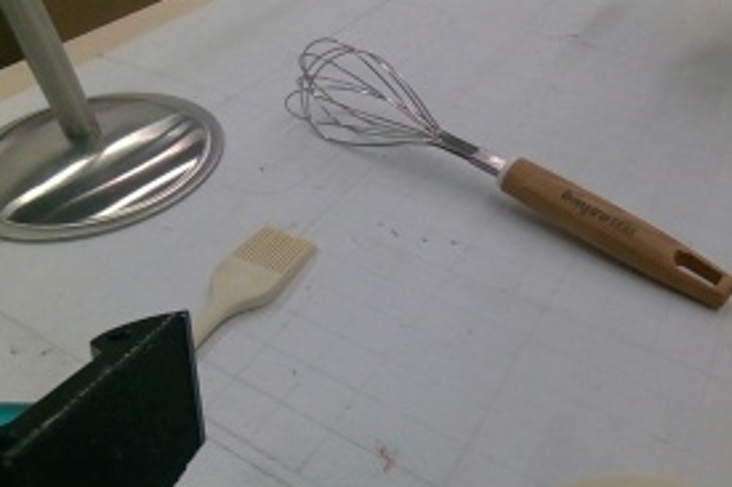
Ignore everything else; how wide is the wooden handle near <616, 230>?
Answer: 0.020 m
Quick one: depth of the whisk?
Answer: 0.388 m
Checking: how far is the wooden handle near <616, 230> from my camera right now?
Answer: 0.271 m
Estimate the real-world distance between the whisk near <352, 97> and the wooden handle near <616, 230>.
Answer: 0.208 m
